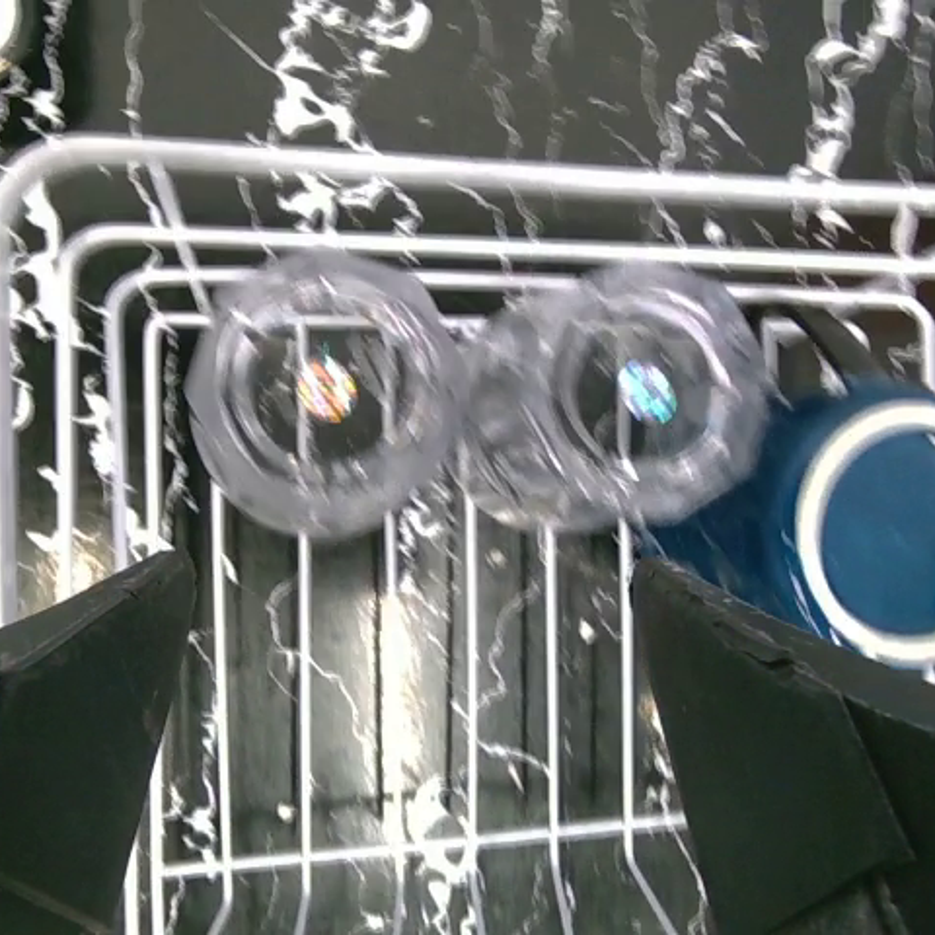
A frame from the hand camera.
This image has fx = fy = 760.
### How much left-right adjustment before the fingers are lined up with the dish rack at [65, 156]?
7.6 cm to the left, roughly.

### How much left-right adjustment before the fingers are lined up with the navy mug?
12.7 cm to the right, roughly.

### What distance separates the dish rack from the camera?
The dish rack sits about 16.3 cm away.

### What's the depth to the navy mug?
Estimated at 20.8 cm.

